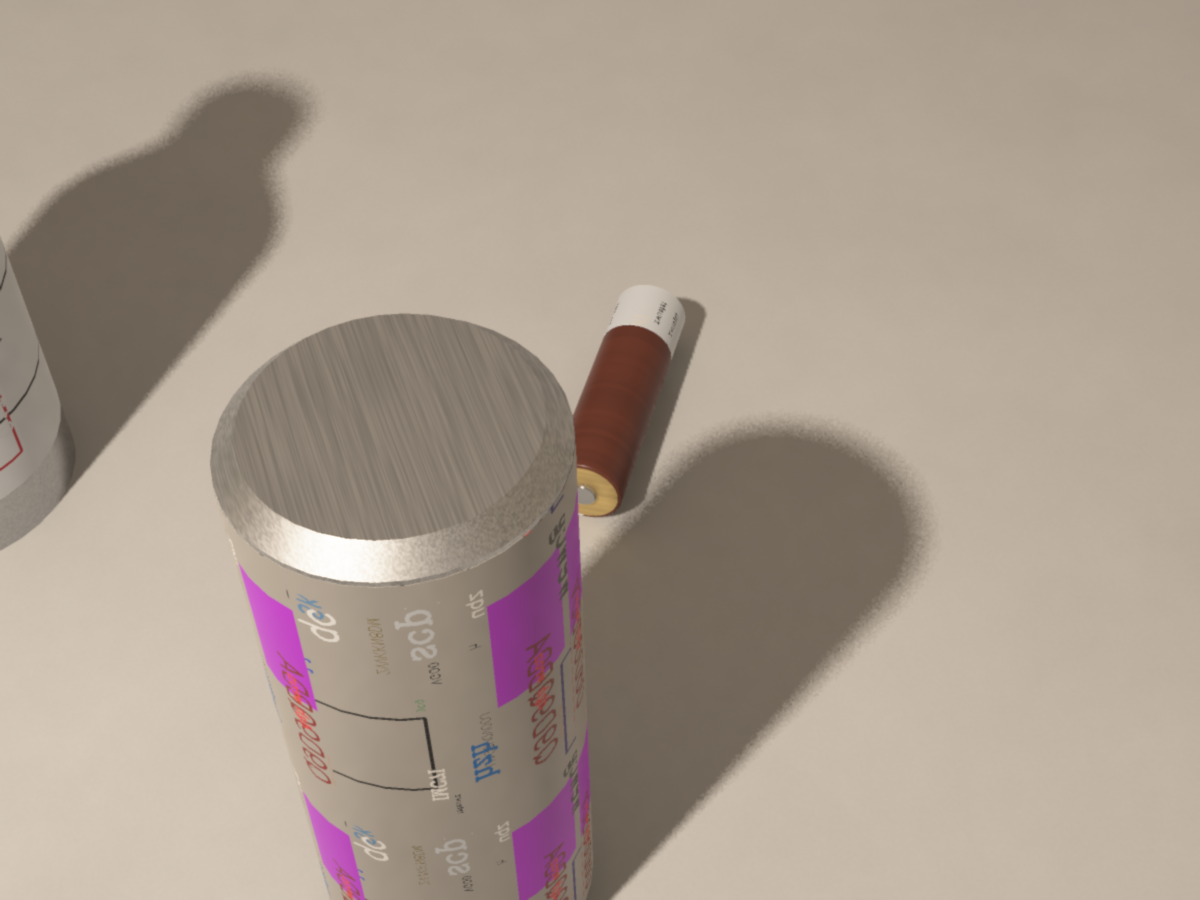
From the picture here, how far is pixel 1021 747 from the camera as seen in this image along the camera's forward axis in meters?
0.360

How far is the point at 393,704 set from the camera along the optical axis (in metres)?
0.249

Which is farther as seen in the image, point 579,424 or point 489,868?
point 579,424

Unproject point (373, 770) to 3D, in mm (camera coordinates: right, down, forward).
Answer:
(-36, 50, 264)

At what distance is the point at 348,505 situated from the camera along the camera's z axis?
232 mm

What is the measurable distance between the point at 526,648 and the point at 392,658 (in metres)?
0.022

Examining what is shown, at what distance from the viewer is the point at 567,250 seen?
47.1 cm

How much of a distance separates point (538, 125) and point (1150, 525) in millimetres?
219

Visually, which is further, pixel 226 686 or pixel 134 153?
pixel 134 153

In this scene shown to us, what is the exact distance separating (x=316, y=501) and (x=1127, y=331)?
28.0cm

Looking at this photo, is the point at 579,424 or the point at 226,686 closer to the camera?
the point at 226,686

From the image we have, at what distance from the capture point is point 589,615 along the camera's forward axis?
1.264 feet

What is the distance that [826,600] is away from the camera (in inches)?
15.23

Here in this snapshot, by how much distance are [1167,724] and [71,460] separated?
26.5cm

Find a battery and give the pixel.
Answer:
(623,394)

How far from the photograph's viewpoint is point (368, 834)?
0.281m

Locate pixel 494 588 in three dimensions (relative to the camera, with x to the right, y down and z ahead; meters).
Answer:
(-0.015, 0.019, 0.237)

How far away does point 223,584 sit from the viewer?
15.48 inches
